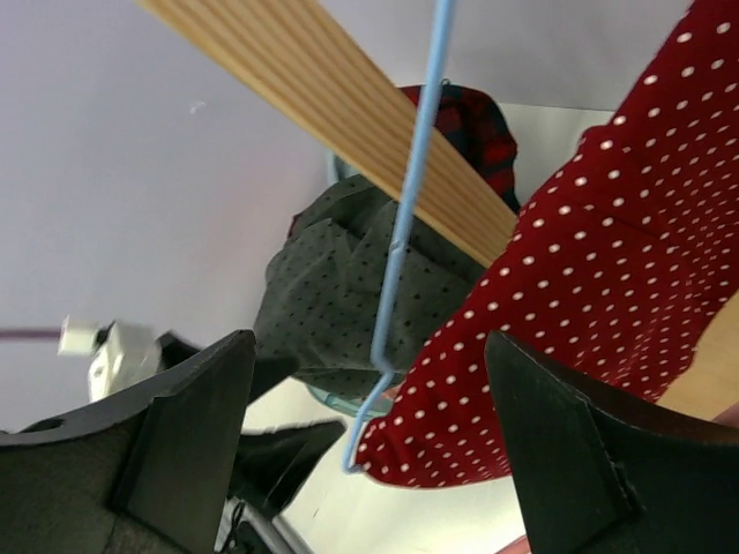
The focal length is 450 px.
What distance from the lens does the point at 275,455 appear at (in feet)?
1.03

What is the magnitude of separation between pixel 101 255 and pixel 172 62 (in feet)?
0.96

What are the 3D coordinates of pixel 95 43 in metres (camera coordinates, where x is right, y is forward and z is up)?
(-0.353, 0.566, 0.303)

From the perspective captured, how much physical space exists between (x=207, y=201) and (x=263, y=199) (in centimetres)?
10.2

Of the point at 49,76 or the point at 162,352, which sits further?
the point at 49,76

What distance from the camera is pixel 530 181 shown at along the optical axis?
60.5cm

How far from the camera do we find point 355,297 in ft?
1.52

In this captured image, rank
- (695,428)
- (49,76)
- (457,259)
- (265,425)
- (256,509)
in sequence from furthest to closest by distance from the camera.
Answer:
(265,425) > (49,76) > (457,259) > (256,509) > (695,428)

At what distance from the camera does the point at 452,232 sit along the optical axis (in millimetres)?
336

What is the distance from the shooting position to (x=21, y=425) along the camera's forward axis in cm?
65.4

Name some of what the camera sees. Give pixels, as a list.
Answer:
- hanger wire (400, 248)

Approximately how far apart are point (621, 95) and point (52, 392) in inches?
34.47

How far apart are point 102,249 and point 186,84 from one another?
0.27m

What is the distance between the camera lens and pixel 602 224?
0.601ft

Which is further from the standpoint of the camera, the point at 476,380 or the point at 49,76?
the point at 49,76

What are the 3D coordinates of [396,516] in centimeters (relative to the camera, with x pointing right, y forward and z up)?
(2.8, 57.0, -29.8)

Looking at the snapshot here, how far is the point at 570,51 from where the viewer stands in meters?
0.49

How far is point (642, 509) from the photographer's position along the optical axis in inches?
2.51
